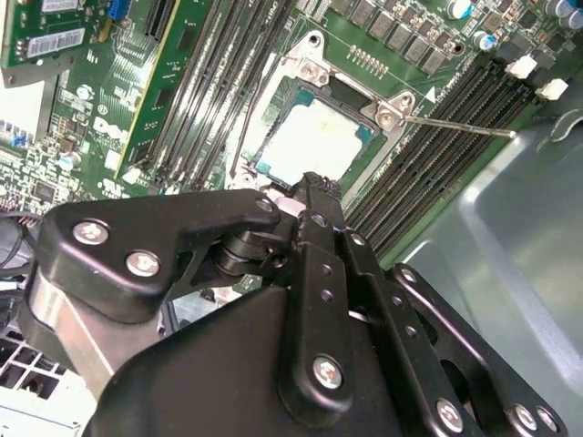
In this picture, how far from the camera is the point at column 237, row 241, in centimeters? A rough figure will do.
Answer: 11
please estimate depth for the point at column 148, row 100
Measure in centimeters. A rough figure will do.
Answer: 16
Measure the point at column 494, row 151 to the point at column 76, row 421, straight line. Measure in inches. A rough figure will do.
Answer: 12
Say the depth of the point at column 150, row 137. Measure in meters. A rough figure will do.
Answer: 0.19
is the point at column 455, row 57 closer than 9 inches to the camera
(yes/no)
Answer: yes
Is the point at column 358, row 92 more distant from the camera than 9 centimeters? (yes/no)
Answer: yes
